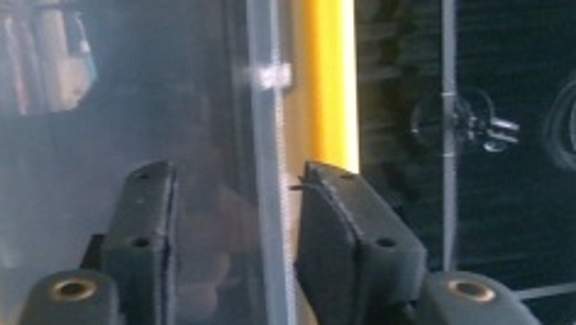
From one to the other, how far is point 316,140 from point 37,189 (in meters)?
0.066

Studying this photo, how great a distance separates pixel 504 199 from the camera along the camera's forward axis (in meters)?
2.342

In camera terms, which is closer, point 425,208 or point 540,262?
point 425,208

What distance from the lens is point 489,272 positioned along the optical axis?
238.0 centimetres

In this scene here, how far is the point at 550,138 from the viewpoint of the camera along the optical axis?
134.1cm

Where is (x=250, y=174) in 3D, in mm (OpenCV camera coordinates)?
(-10, 3, 130)

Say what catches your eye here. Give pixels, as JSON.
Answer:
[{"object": "clear drawer", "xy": [106, 145]}]

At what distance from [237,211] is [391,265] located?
5.7 cm

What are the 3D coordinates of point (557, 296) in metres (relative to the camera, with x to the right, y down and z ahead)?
(1.129, 0.577, 2.444)

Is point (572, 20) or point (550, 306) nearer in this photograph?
point (572, 20)

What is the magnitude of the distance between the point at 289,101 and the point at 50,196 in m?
0.058

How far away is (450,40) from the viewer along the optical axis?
2.126m

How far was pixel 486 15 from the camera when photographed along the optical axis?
2160mm

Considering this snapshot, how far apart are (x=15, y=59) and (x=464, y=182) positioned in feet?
7.516

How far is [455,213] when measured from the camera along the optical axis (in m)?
2.265

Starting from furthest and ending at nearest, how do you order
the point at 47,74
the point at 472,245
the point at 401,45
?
the point at 472,245
the point at 401,45
the point at 47,74

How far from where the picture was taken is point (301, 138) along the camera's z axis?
0.125 meters

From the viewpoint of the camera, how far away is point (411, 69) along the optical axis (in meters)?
2.136
